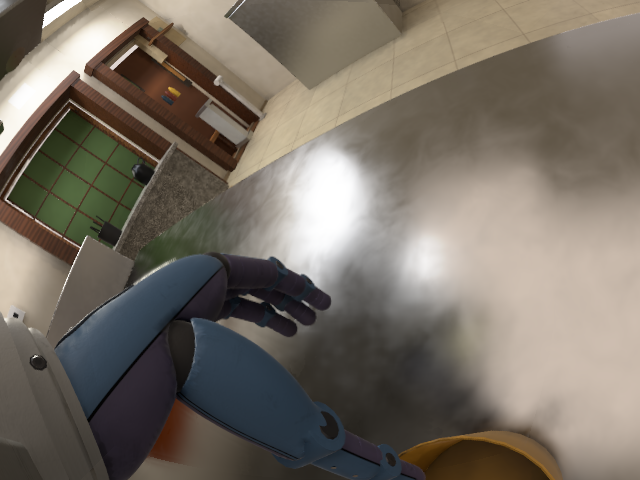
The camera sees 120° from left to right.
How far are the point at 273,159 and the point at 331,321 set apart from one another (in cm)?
311.4

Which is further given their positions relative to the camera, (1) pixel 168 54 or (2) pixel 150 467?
(1) pixel 168 54

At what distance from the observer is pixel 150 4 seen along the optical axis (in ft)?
10.910

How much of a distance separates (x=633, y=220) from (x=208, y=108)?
4.394 m

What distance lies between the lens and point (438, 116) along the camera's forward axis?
1.200ft

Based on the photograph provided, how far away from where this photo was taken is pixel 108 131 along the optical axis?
308.3 centimetres

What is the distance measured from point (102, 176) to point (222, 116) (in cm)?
182.8

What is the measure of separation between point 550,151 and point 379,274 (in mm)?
220

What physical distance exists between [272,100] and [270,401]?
5.336 meters

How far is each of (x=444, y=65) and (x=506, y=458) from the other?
2482mm

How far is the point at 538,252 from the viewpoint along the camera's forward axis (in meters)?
0.204

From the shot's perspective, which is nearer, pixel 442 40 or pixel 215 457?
pixel 215 457

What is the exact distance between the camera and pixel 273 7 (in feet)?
8.777

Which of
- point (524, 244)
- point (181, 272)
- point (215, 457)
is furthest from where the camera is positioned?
point (215, 457)

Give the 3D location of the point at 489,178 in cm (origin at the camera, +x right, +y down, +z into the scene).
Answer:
(17.1, -6.2, 27.0)

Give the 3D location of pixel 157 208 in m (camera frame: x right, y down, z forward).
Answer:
(-1.759, -0.341, 2.965)

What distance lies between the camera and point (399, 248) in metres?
0.312

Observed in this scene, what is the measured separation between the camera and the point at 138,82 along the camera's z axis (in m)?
3.449

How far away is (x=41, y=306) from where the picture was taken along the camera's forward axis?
6.986 ft

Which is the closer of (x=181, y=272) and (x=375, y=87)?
(x=181, y=272)

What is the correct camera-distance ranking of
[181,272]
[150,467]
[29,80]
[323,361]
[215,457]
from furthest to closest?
[29,80] > [150,467] > [215,457] > [323,361] > [181,272]

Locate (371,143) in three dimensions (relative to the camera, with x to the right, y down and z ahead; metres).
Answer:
(0.078, -0.147, 0.442)

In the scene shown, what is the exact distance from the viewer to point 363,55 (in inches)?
120.51
